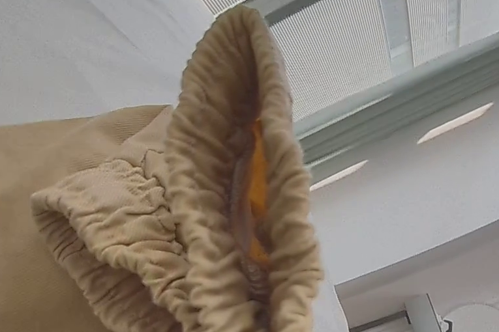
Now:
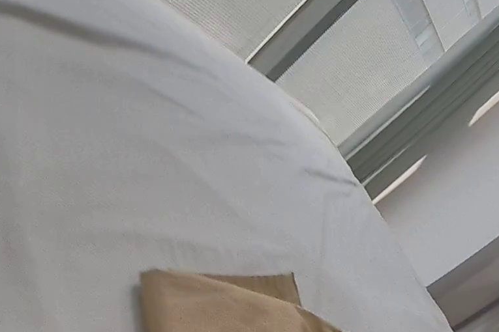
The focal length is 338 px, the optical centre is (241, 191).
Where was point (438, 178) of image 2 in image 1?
[372, 187]
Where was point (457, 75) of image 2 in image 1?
[419, 93]
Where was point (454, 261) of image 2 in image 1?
[367, 269]
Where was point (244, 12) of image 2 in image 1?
out of view
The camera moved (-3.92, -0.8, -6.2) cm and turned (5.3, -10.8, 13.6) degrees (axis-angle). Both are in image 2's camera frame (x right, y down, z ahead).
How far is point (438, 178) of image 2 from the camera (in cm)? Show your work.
Match in image 1: (372, 187)
Lens distortion: too large to triangulate
Estimated depth ≈ 192.1 cm
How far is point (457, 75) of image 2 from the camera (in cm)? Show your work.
Match in image 1: (419, 93)
Lens distortion: too large to triangulate
Estimated depth ≈ 164.4 cm
